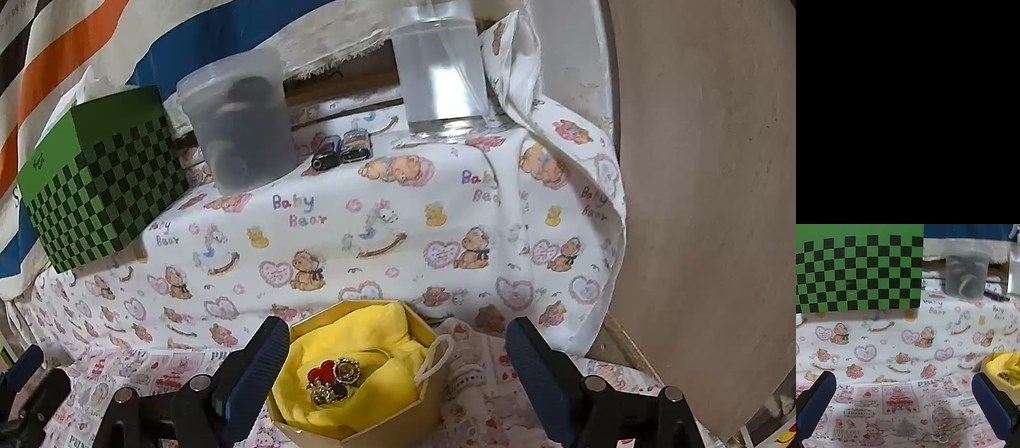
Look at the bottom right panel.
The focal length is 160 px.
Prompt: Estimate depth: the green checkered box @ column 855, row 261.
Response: I'd estimate 16.7 cm.

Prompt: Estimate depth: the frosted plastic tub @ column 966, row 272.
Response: I'd estimate 25.3 cm.

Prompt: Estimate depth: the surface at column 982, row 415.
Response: I'd estimate 20.8 cm.

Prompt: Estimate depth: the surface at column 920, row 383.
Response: I'd estimate 28.2 cm.

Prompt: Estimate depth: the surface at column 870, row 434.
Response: I'd estimate 18.0 cm.

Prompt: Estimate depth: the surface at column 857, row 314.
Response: I'd estimate 22.0 cm.

